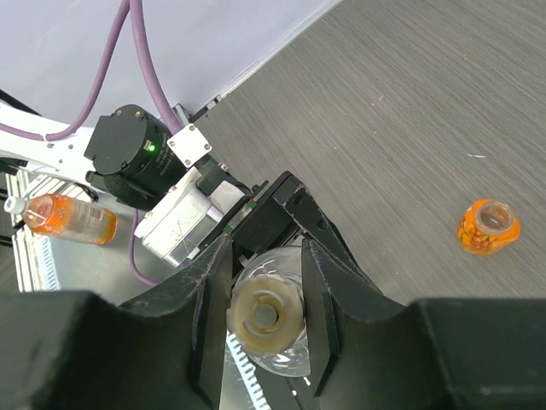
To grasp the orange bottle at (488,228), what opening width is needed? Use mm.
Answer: roughly 75 millimetres
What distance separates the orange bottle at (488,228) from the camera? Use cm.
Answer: The orange bottle at (488,228) sits about 38.0 centimetres away.
